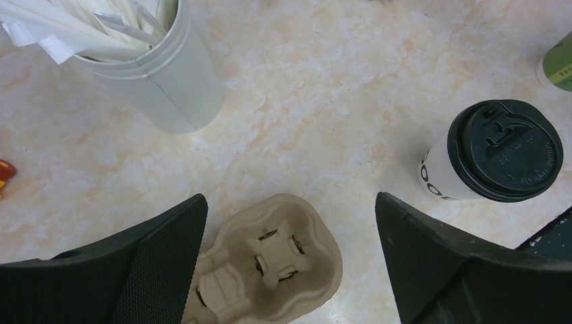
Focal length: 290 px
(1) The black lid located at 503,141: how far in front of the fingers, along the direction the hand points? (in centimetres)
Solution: 8.6 cm
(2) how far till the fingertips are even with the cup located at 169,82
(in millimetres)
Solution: 143 mm
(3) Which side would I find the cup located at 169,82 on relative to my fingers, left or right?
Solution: left
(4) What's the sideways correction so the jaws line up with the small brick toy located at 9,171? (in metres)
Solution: left by 0.339 m
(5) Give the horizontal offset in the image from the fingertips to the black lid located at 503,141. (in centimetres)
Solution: right by 17.6 cm
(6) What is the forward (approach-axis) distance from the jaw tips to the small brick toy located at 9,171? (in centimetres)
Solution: 13.3 cm
